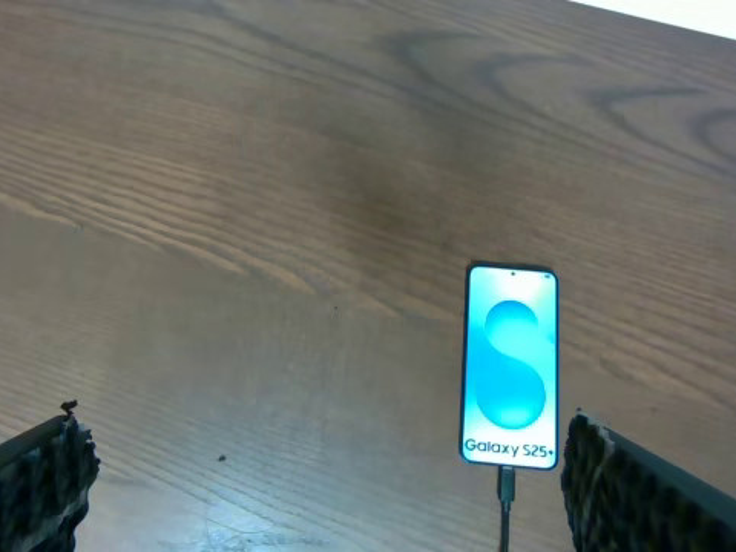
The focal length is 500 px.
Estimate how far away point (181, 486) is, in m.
0.385
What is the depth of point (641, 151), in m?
0.450
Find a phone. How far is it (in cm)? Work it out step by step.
Location: (508, 422)
Opposite edges: (509, 266), (509, 465)
Size in the image = 465 − 266 = 199 px
Physical size ≈ 15.8 cm
Distance = focal length × physical size ÷ size in the image = 500 × 15.8 ÷ 199 = 39.7 cm
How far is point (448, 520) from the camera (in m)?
0.378
